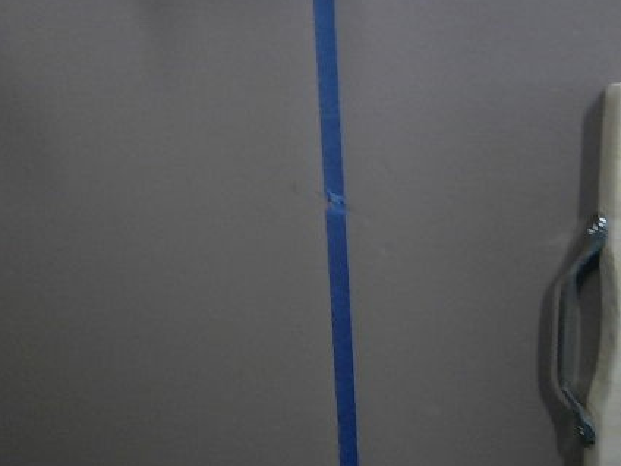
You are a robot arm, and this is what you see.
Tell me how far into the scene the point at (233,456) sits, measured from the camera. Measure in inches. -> Estimated at 14.2 inches.
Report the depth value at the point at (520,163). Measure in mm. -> Roughly 331 millimeters.
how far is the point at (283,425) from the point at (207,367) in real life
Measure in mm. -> I get 50 millimeters.
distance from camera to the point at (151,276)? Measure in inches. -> Around 13.6 inches.
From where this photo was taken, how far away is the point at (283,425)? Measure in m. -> 0.357 meters, roughly.
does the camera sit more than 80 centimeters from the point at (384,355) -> Nope
